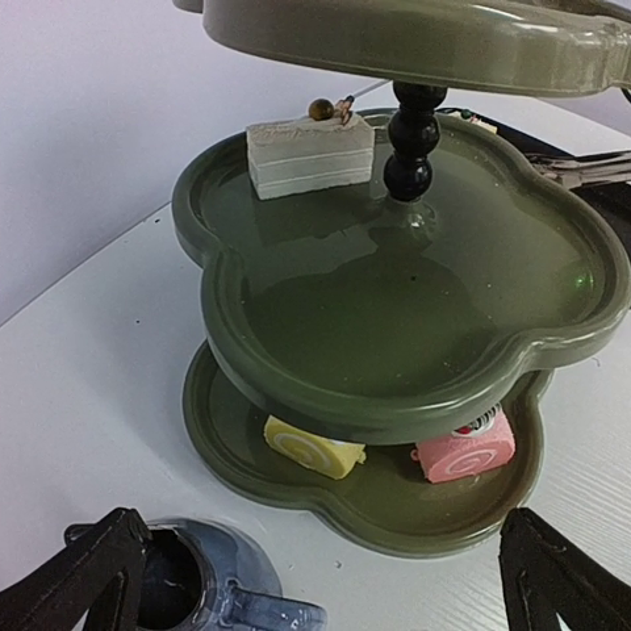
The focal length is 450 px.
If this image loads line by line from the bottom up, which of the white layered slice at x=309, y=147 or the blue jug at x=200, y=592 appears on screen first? the blue jug
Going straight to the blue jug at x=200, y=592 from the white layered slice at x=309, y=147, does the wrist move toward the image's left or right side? left
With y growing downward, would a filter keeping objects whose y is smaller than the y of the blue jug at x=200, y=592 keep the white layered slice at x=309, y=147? yes
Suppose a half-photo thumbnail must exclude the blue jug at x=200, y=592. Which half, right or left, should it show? right
